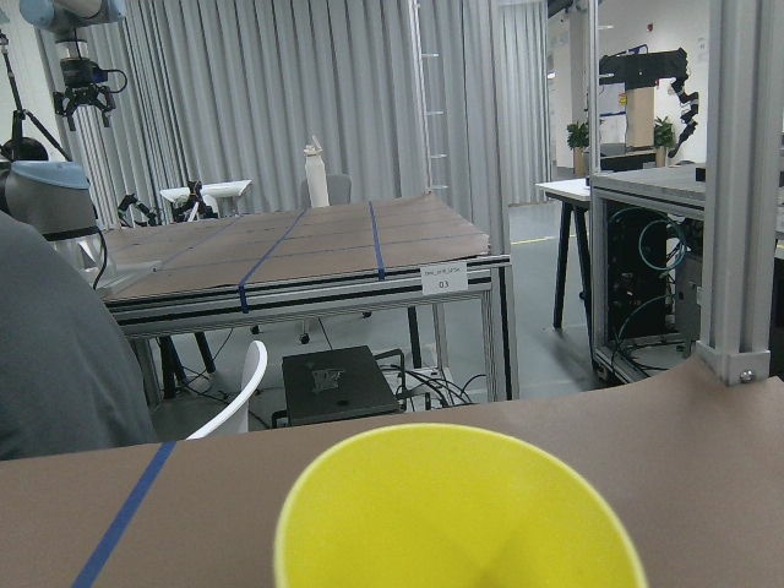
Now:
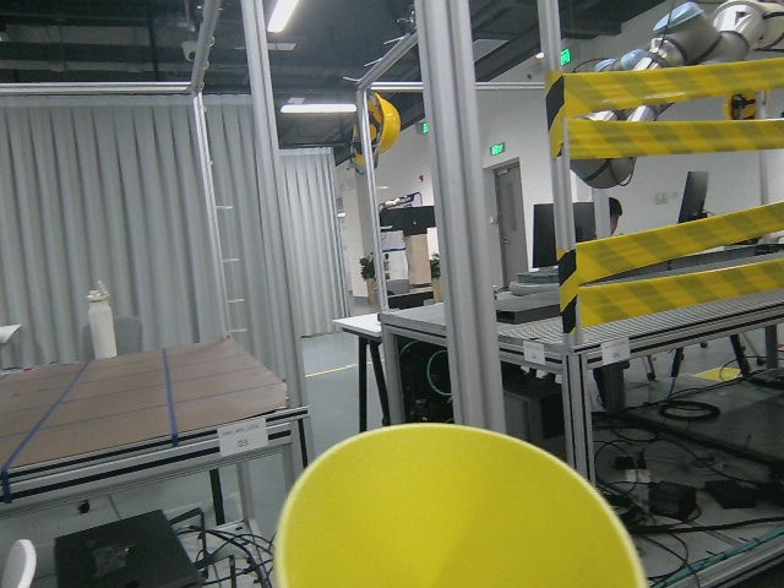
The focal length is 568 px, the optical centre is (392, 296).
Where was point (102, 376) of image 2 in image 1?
[317, 221]
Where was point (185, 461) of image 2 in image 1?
[391, 295]
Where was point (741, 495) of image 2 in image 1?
out of view
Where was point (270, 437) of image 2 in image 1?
[469, 282]
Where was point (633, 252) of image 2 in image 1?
out of view
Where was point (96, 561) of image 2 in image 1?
[314, 379]
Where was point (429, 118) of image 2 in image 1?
out of view
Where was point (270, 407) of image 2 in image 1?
[470, 252]
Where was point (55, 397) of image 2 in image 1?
[280, 235]
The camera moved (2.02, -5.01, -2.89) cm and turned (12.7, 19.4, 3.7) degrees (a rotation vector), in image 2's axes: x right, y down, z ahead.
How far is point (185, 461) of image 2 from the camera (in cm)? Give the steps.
Same point in image 1: (391, 295)
Lens distortion: small
Corrected for the turn = (391, 295) rotated by (-12.7, -19.4, -3.7) degrees = (192, 435)
Parallax in y = 435 - 461 = -26 px
Pixels from centre = 435 - 296 = 139 px
Depth = (focal length * move down - pixels from centre * move ahead) / parallax = (568 * (-5.01) - 139 * (-2.89)) / (-26) = (-2845.68 - (-401.71)) / (-26) = -2443.97 / (-26) = 94.0 cm
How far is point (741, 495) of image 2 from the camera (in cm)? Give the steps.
Same point in image 1: out of view, so can't triangulate
Depth: about 190.9 cm
